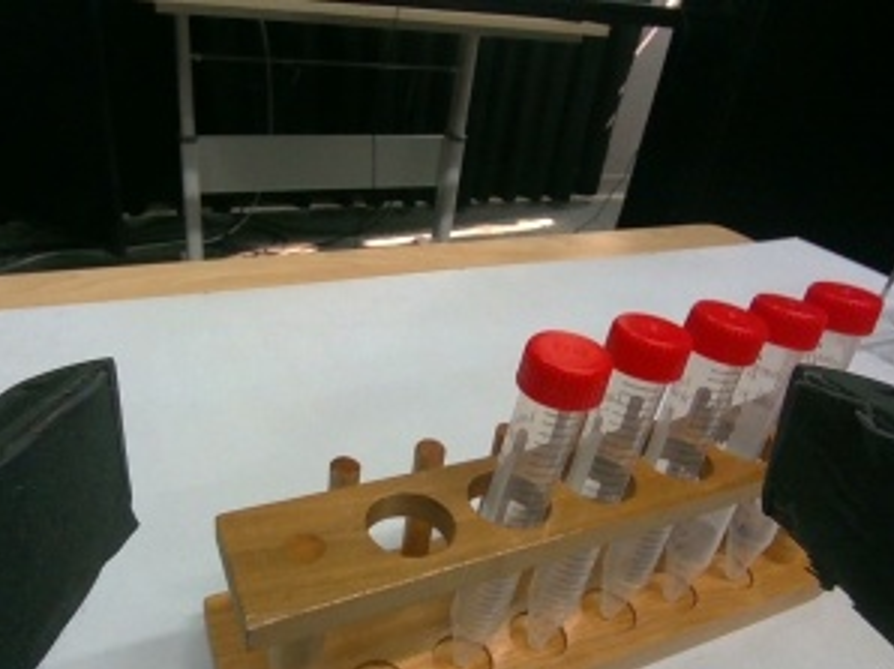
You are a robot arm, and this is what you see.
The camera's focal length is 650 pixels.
**Between the wooden rack at 328,622 and the red cap at 568,367, what's the distance?
Options: 24.5 centimeters | 4.3 centimeters | 7.7 centimeters | 13.8 centimeters**
7.7 centimeters

**Give your best guess for how wide the red cap at 568,367 is.**
1.9 centimeters.

**In this picture, how far from the camera is the wooden rack?
Options: 14.5 centimeters | 49.9 centimeters | 7.8 centimeters | 26.9 centimeters**
14.5 centimeters

**Checking: how far is the red cap at 568,367 from my camera right now?
Options: 14.0 centimeters | 10.0 centimeters | 7.1 centimeters**
14.0 centimeters

